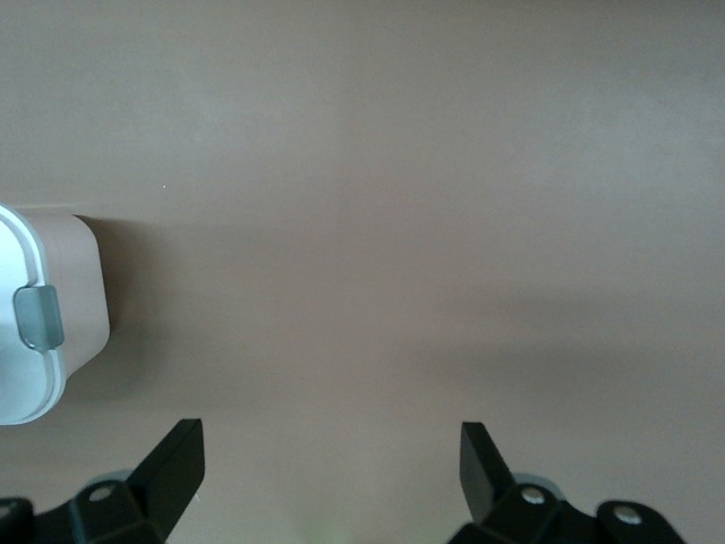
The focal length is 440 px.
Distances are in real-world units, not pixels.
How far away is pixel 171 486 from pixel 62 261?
44.6 centimetres

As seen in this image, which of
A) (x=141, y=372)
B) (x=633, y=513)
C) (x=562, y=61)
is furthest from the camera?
(x=141, y=372)

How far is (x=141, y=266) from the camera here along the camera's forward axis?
1.888 ft

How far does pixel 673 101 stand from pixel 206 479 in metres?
0.800

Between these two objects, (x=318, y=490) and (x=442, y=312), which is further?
(x=318, y=490)

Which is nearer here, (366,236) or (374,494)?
(366,236)

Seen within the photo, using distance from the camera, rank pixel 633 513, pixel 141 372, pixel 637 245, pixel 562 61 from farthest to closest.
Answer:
pixel 141 372 → pixel 637 245 → pixel 562 61 → pixel 633 513

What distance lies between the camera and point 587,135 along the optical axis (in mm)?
533

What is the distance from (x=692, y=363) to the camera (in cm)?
59.1

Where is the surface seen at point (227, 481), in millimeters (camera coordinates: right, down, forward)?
(-203, 304, 640)

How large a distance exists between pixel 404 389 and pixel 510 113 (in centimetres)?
38.1

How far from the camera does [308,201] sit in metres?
0.555

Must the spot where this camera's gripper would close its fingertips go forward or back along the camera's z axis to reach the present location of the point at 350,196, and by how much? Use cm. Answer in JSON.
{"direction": "forward", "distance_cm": 38.9}

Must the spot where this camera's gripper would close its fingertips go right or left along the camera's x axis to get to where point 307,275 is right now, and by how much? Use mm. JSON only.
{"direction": "left", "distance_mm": 65}

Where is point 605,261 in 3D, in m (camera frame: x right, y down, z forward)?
(0.311, -0.016, 0.565)

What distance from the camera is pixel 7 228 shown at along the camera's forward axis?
422 millimetres

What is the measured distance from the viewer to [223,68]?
52.4cm

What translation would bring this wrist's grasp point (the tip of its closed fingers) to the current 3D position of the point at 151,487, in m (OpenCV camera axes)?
(-0.045, -0.004, -0.050)

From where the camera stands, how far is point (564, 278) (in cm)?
57.0

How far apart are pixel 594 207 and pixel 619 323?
16.1 centimetres

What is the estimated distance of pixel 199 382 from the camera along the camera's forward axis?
60.8cm

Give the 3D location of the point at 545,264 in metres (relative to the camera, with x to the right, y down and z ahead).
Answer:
(0.234, -0.012, 0.567)

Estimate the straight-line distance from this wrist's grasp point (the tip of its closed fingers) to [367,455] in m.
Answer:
0.505

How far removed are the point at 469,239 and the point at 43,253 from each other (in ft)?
1.560

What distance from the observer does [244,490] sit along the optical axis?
642 mm

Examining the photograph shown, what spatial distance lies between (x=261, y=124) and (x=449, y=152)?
23.4 centimetres

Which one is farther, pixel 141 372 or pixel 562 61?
pixel 141 372
